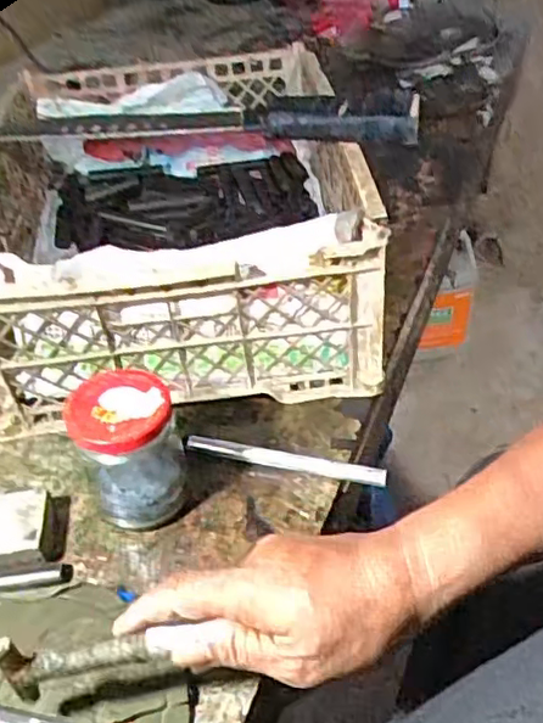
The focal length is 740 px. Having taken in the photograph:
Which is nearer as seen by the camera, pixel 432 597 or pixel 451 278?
pixel 432 597

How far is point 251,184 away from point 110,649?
562 millimetres

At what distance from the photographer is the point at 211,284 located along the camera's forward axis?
19.92 inches

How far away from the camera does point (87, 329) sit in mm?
530

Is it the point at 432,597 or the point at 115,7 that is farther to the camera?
the point at 115,7

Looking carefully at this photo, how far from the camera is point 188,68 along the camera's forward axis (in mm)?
792

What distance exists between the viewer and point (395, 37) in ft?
4.01

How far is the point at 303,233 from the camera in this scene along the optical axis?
1.684 ft

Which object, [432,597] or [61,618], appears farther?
[61,618]

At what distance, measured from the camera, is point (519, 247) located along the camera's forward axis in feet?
5.05

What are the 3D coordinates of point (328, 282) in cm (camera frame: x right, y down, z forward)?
(4.0, -5.4, 52.3)

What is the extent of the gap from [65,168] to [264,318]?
0.40 meters

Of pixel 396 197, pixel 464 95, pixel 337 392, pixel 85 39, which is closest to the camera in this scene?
pixel 337 392

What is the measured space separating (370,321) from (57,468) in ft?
0.83

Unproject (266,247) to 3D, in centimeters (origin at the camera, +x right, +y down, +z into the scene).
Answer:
(-0.3, -7.7, 51.3)

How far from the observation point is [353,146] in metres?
0.61

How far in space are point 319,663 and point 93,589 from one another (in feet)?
0.60

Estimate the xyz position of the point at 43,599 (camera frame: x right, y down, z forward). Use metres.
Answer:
(-0.140, 0.146, 0.449)

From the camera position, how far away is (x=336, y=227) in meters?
0.52

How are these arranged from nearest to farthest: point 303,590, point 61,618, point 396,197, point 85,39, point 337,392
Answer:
point 303,590
point 61,618
point 337,392
point 396,197
point 85,39

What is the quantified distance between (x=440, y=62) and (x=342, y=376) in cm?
71.0

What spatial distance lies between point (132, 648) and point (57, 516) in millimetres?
174

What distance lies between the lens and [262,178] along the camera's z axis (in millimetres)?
817
